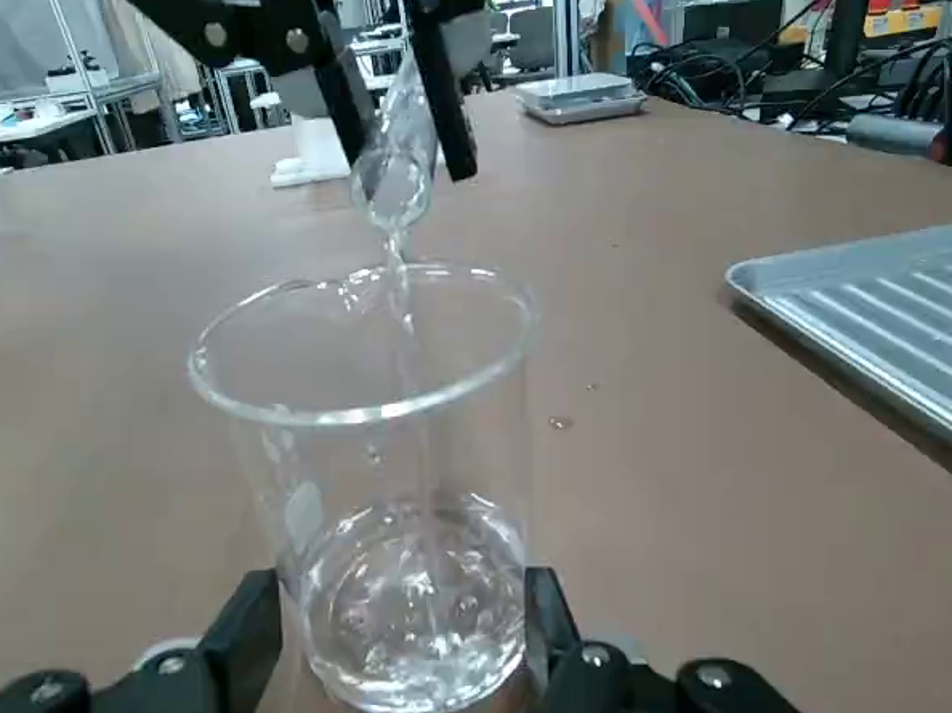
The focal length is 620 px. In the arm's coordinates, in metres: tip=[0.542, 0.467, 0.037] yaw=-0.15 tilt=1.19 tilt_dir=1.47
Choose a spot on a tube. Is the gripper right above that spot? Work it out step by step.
Tube: pixel (395, 159)
Going straight down, the gripper lands at: (421, 651)
Error right in the picture ≈ 0.006 m (as if seen from straight overhead; perspective puts the point's pixel left of the landing spot)
Error up in the picture ≈ 0.077 m
Picture right, in the arm's axes = (cos(yaw), sin(yaw)) = (cos(-0.15), sin(-0.15)) = (0.989, -0.149)
Picture up, in the arm's axes = (-sin(yaw), cos(yaw)) = (0.149, 0.989)
Move = error right × picture right + error up × picture up = 0.006 × (0.989, -0.149) + 0.077 × (0.149, 0.989) = (0.017, 0.075) m
New position = tip + move = (0.542, 0.467) + (0.017, 0.075) = (0.559, 0.542) m
Distance to move = √(0.017² + 0.075²) = 0.077 m
Lined up (within 0.02 m)? 0.077 ≥ 0.02, so no
